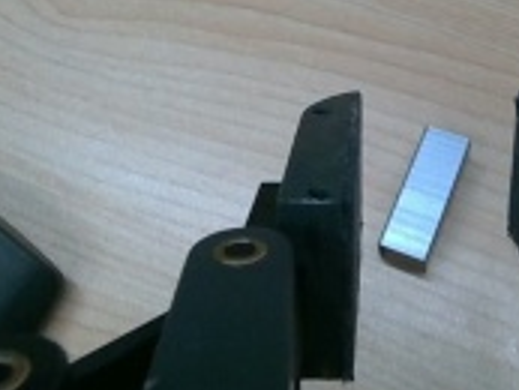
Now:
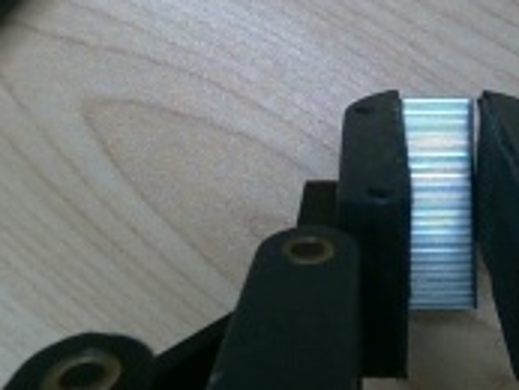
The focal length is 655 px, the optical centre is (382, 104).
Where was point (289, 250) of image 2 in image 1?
on the gripper
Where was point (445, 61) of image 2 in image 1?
[381, 336]
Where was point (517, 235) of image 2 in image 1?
on the gripper
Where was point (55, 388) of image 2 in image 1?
on the gripper
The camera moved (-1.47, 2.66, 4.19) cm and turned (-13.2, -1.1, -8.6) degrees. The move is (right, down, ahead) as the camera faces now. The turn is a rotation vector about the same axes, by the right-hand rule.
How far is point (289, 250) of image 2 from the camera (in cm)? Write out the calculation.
Match in image 1: it moves with the camera, so can't triangulate
Depth ≈ 7.0 cm
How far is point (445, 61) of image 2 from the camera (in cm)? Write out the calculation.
Match in image 1: (381, 336)
Lens distortion: small
Without the rotation = (381, 336) rotated by (13.2, 1.1, 8.6) degrees = (371, 175)
Shift in y = 175 - 61 = 114 px
Pixels from centre = 175 - 104 = 71 px
Depth = (focal length * move down - pixels from centre * move ahead) / shift = (655 * 2.66 - 71 * 4.19) / 114 = (1742.3 - 297.49) / 114 = 1444.81 / 114 = 12.7 cm
